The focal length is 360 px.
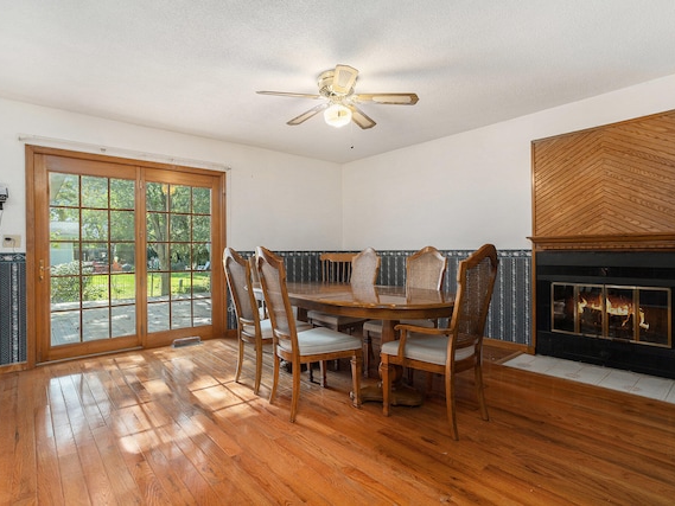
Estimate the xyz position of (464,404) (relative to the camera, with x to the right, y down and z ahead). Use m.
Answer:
(0.84, 1.01, 2.39)

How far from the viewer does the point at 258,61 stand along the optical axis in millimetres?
2587

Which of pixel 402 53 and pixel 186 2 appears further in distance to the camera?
pixel 402 53

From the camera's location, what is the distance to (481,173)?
407 cm

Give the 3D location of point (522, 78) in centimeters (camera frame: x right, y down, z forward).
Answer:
(148, -139, 287)

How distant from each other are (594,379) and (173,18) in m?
3.91

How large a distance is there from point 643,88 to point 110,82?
4331mm

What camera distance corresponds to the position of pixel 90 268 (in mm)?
3726

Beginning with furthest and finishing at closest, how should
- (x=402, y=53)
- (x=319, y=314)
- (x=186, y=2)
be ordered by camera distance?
(x=319, y=314), (x=402, y=53), (x=186, y=2)

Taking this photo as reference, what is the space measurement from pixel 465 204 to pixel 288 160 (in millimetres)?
2472

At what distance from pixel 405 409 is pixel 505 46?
2485 mm

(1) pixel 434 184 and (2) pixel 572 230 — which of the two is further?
(1) pixel 434 184

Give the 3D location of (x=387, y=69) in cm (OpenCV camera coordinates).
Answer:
(37, -137, 270)

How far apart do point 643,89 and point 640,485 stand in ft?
9.90

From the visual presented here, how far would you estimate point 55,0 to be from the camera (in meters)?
1.98

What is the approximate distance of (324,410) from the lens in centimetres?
234

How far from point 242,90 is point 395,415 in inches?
109

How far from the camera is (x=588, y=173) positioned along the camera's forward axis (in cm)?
327

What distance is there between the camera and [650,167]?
2.93 m

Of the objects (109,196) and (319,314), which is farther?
(109,196)

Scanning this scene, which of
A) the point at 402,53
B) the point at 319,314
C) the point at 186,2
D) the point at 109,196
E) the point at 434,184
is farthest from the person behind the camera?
the point at 434,184

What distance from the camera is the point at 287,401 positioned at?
8.22 feet

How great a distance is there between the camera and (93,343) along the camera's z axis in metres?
3.73
